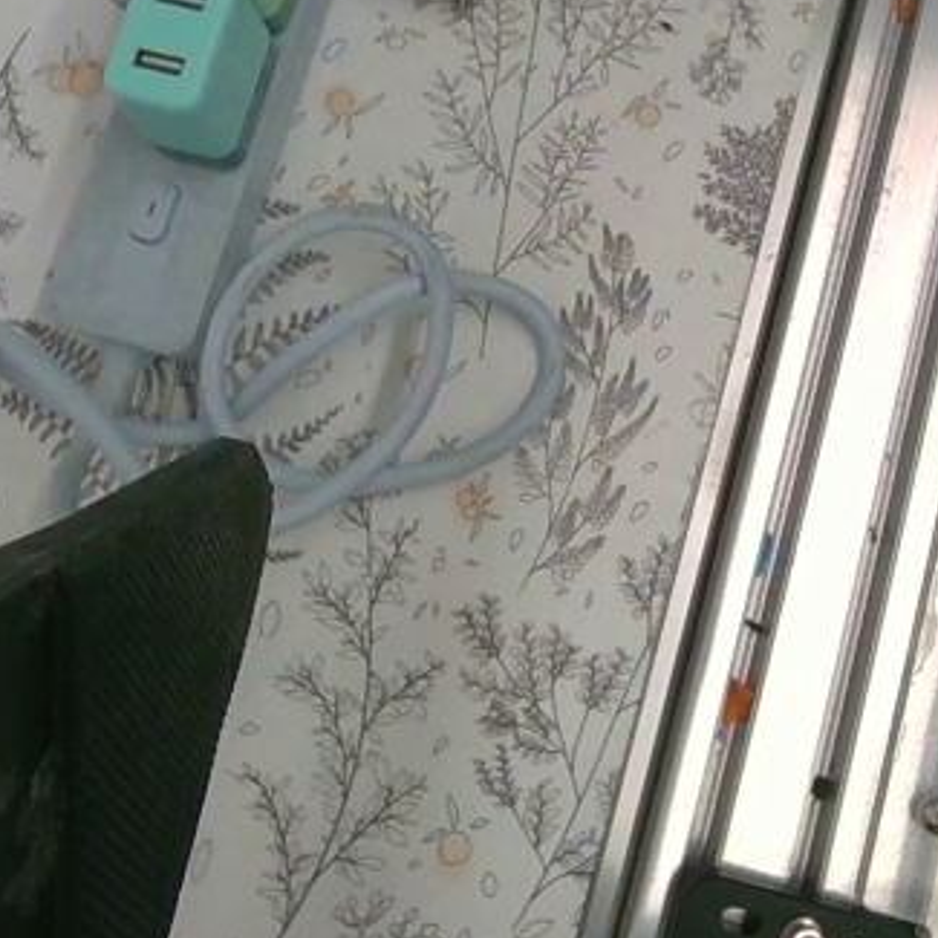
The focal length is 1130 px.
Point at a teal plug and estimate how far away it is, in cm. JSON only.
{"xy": [186, 70], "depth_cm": 28.0}
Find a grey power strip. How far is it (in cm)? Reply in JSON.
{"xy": [160, 235], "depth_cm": 31.5}
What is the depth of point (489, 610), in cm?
32.9
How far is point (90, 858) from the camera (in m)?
0.101
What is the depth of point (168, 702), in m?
0.118
